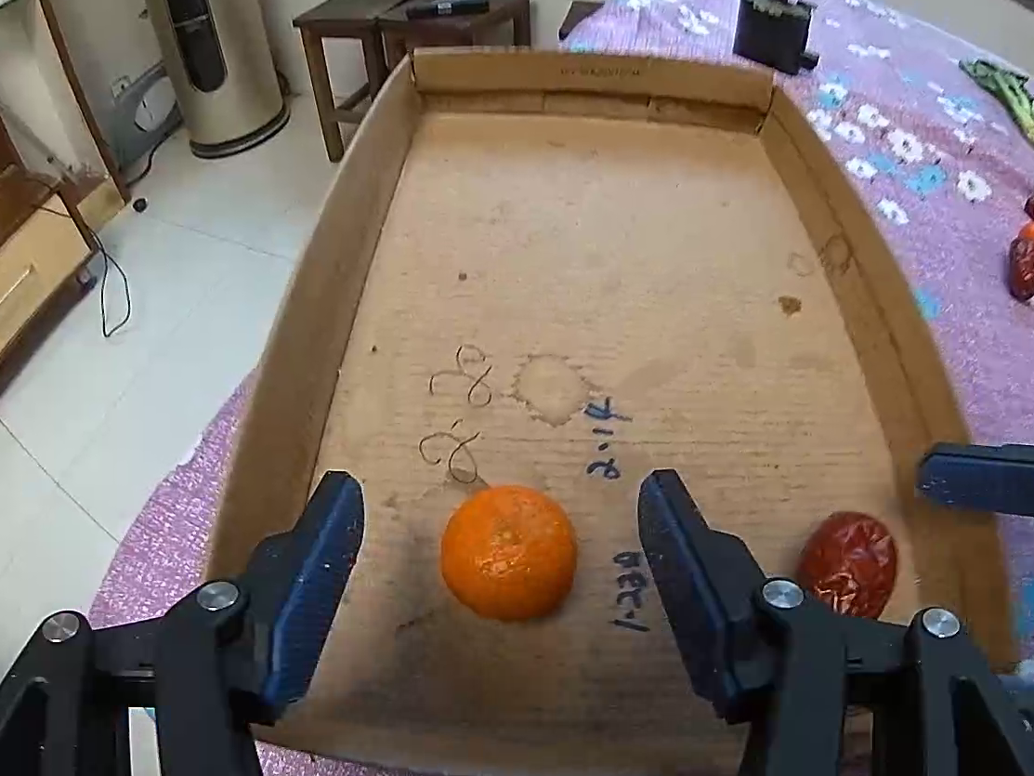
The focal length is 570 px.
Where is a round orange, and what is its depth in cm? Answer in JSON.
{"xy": [509, 547], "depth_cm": 12.2}
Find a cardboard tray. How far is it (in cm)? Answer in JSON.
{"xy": [540, 237], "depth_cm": 22.9}
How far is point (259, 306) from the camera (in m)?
1.27
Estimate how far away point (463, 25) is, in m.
1.16
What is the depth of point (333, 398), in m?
0.18
